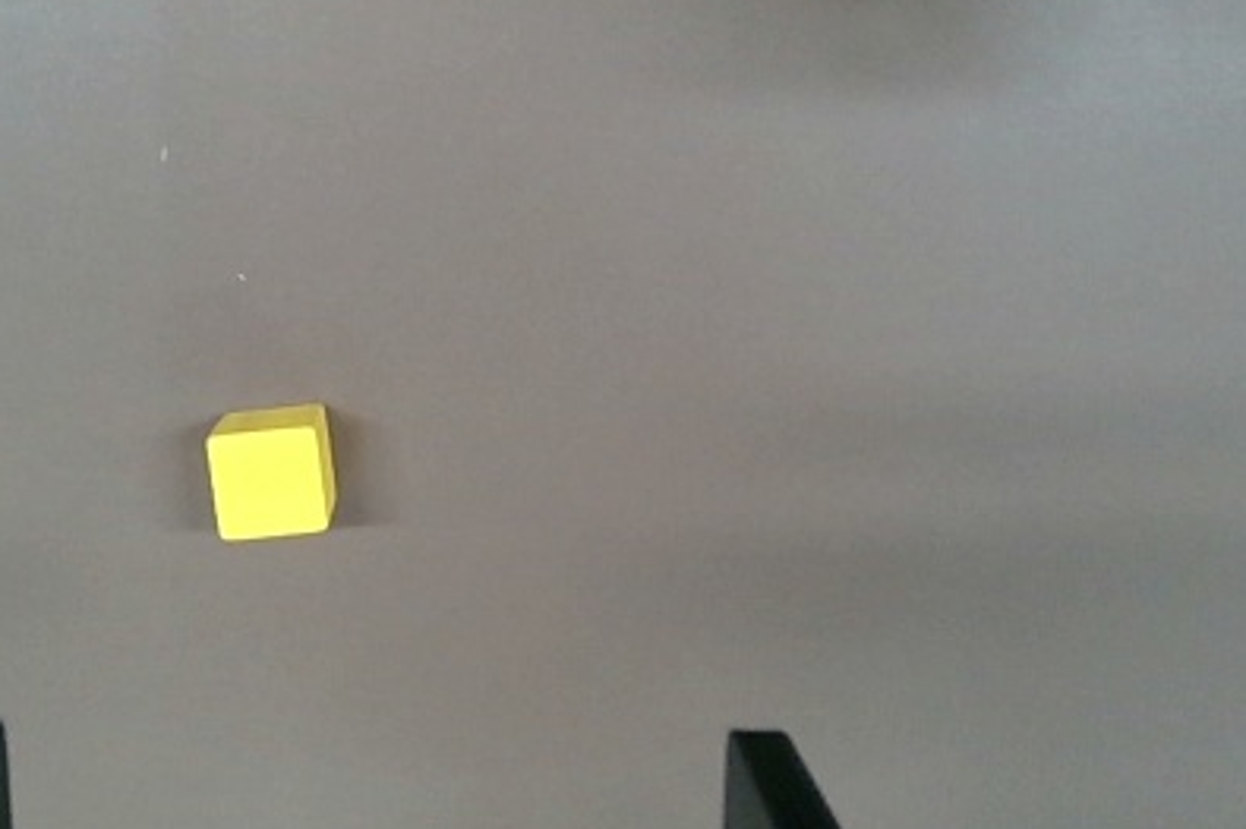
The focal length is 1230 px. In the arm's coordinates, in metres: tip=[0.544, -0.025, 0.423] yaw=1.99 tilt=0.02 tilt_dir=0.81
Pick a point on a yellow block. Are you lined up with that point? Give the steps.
Yellow block: at (266, 455)
Where the gripper would land: (421, 324)
Error right in the image ≈ -0.068 m
Error up in the image ≈ -0.050 m
Image right, in the arm's axes = (cos(yaw), sin(yaw)) = (cos(1.99), sin(1.99)) = (-0.407, 0.913)
Image up, in the arm's axes = (-sin(yaw), cos(yaw)) = (-0.913, -0.407)
Move = error right × image right + error up × image up = -0.068 × (-0.407, 0.913) + (-0.050) × (-0.913, -0.407) = (0.073, -0.042) m
New position = tip + move = (0.544, -0.025) + (0.073, -0.042) = (0.617, -0.067) m
Distance to move = √(0.073² + (-0.042)²) = 0.084 m
Lined up (within 0.02 m)? 0.084 ≥ 0.02, so no
